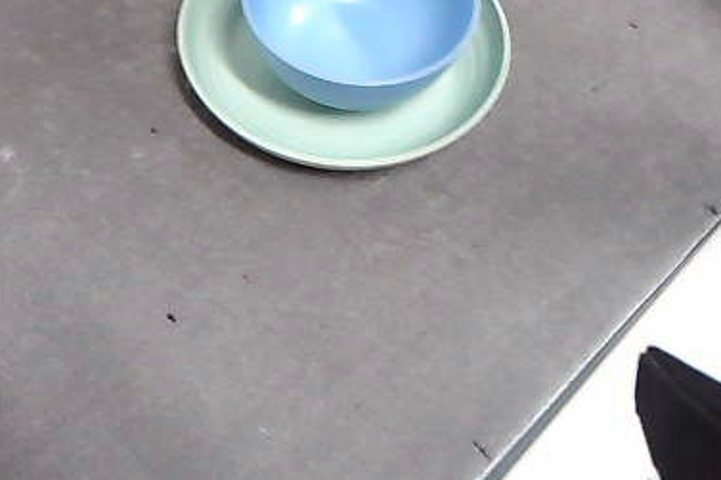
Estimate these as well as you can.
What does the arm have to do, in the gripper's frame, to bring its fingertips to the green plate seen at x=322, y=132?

right 0.001m, down 0.086m and forward 0.372m

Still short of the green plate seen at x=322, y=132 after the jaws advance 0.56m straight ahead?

no

